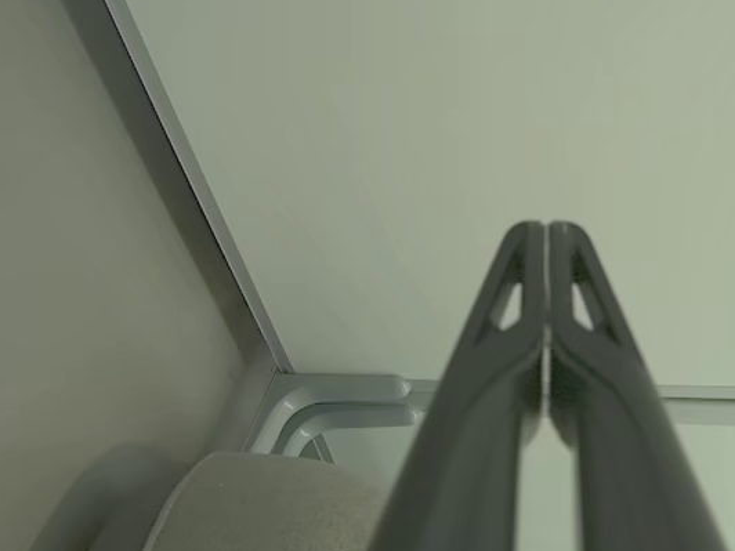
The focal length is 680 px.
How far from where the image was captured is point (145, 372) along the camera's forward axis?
838 mm

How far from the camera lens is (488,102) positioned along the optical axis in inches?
23.98

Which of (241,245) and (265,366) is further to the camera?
(265,366)

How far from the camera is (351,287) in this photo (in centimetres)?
83.8

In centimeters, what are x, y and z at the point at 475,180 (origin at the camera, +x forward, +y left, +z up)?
(67.6, -11.1, 9.8)

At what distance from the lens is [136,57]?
68.6 cm

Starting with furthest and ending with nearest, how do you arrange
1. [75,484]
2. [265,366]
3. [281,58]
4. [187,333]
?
[265,366] > [187,333] > [75,484] > [281,58]

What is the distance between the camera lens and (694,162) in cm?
58.2

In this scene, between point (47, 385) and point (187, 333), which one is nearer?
point (47, 385)

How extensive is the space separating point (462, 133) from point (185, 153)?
29.9cm

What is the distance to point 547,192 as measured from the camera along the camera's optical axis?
26.12 inches

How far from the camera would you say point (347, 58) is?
2.035 ft

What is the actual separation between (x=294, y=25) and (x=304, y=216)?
227 millimetres

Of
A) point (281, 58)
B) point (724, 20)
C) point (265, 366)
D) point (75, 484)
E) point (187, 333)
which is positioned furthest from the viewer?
point (265, 366)

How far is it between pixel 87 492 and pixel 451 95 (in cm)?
53.5

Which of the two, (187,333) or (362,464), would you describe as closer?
(187,333)

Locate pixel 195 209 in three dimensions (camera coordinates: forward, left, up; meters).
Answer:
(0.906, 0.208, 0.087)

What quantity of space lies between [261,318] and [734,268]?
582 mm

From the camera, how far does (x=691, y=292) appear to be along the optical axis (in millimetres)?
695

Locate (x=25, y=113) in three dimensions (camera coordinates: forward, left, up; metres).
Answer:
(0.661, 0.298, 0.147)

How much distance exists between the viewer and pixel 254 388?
105.7 centimetres

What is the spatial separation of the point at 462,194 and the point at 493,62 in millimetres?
157

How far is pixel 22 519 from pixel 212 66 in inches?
17.33
